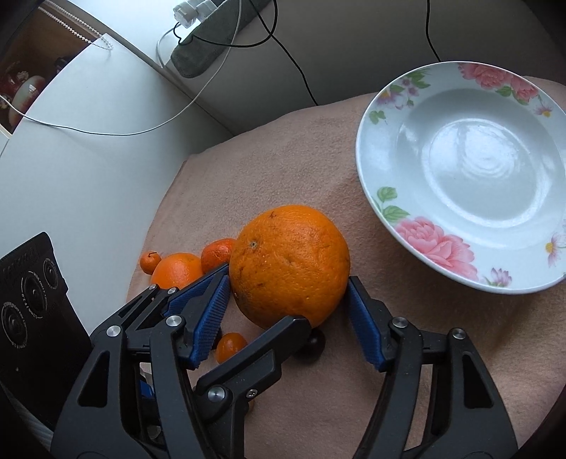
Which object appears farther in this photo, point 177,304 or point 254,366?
point 177,304

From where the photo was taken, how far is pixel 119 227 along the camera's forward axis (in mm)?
315

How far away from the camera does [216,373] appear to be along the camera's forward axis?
0.065 m

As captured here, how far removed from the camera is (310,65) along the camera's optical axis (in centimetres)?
29.0

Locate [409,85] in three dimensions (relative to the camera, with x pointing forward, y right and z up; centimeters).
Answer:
(12.5, 9.9, 10.9)

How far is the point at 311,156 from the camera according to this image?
196 millimetres

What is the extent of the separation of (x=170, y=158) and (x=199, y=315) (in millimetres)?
420

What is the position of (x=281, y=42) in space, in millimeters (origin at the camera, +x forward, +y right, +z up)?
(260, -5, 291)

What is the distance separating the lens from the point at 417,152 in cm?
12.3

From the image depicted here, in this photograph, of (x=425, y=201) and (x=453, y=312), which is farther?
(x=425, y=201)

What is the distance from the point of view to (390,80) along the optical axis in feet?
0.879

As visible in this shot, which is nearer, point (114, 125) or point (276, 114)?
point (114, 125)

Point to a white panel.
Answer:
[88, 159]

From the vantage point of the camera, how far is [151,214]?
371mm

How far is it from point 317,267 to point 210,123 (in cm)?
50.7

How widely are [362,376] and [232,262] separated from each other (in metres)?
0.099

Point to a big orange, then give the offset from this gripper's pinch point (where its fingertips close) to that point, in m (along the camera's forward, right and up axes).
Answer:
(290, 261), offset (-0.035, 0.002, 0.020)

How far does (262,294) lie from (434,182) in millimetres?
121

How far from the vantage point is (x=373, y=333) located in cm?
7.1

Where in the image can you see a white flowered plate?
(471,169)

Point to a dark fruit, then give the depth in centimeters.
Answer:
(315, 344), 10.7 centimeters
